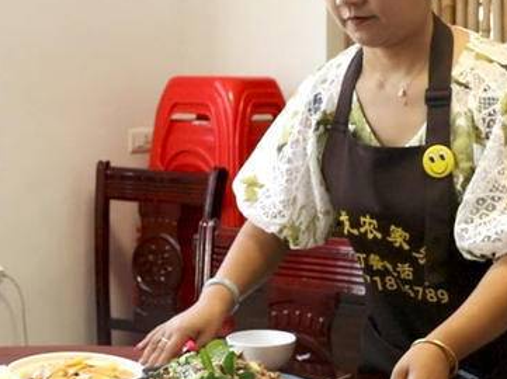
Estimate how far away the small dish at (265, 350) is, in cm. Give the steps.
Edges: (226, 341), (294, 351)
True size ≈ 11.0 cm
Apparent size = sqrt((294 - 226)^2 + (351 - 341)^2) = 69 px
Focal length ≈ 1180 px
Depth = focal length * true size / apparent size = 1180 * 11.0 / 69 = 188.1 cm
